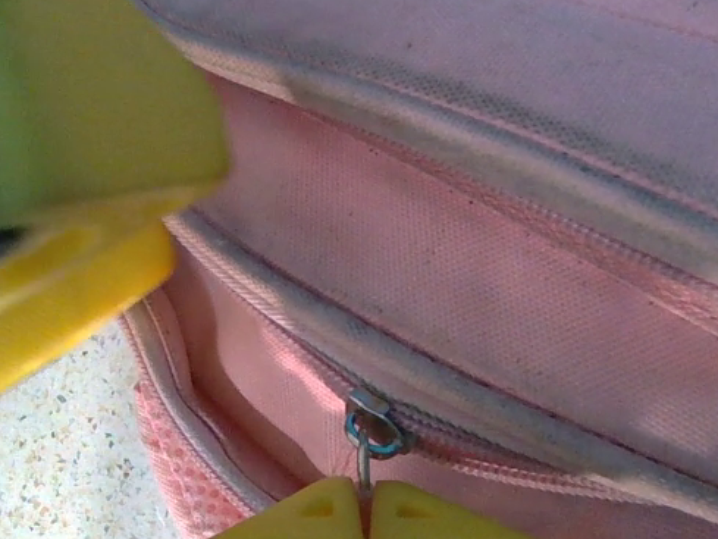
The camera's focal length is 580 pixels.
| the surface at 347,403 range from camera | 0.10 m |
| 3D distance between the surface at 141,450 and the surface at 665,457 | 0.18 m |
| viewer distance to the surface at 687,162 | 0.08 m |
| depth to the surface at 260,218 | 0.11 m |
| depth reading for the surface at 141,450 | 0.21 m |
